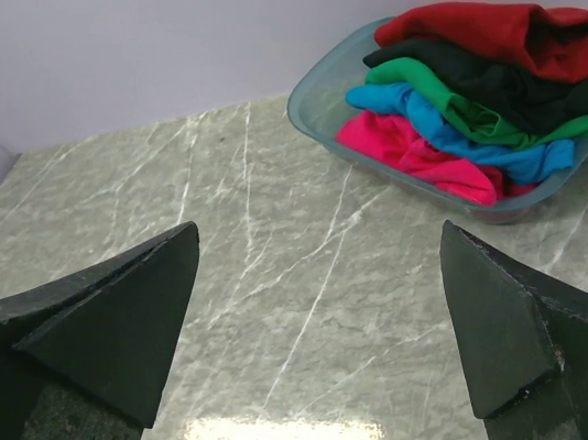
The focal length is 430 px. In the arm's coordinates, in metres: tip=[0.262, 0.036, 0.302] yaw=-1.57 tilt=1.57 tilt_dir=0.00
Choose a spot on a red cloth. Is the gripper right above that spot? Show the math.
Red cloth: at (569, 45)
Going straight down, the gripper lands at: (442, 415)
Offset right in the picture ≈ 0.184 m
Offset up in the picture ≈ 0.290 m
Picture right, in the arm's axes = (cos(yaw), sin(yaw)) = (cos(-1.57), sin(-1.57)) = (0.001, -1.000)
Picture up, in the arm's axes = (-sin(yaw), cos(yaw)) = (1.000, 0.001)
Move = offset right × picture right + offset up × picture up = 0.184 × (0.001, -1.000) + 0.290 × (1.000, 0.001) = (0.290, -0.184) m
Target = tip + move = (0.262, 0.036) + (0.290, -0.184) = (0.552, -0.148) m
Distance to move = √(0.290² + (-0.184)²) = 0.343 m
Lined up (within 0.02 m)? 0.343 ≥ 0.02, so no
